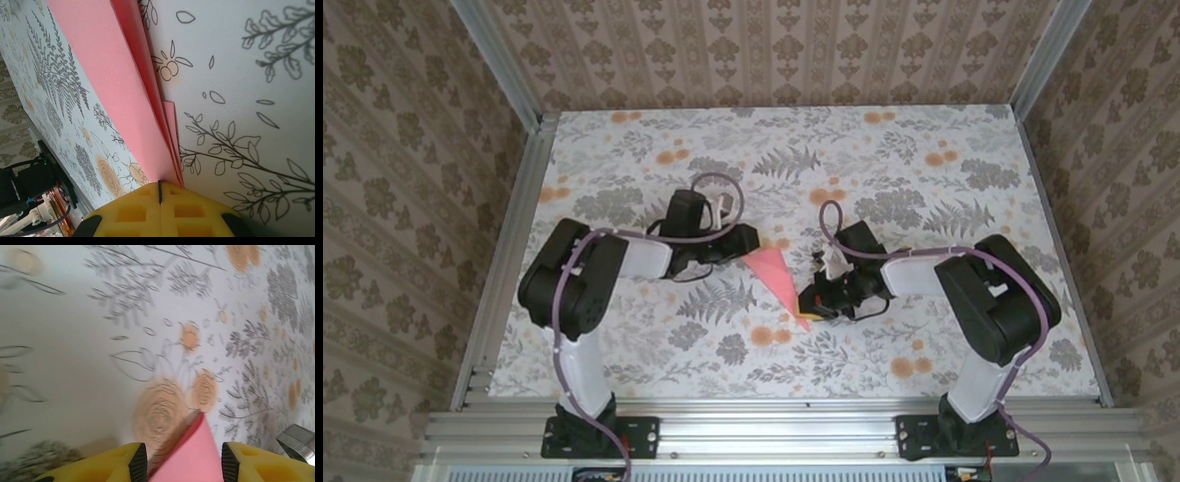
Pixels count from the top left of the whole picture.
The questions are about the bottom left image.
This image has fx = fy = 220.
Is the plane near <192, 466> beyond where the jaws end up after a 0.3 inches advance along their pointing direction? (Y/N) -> Y
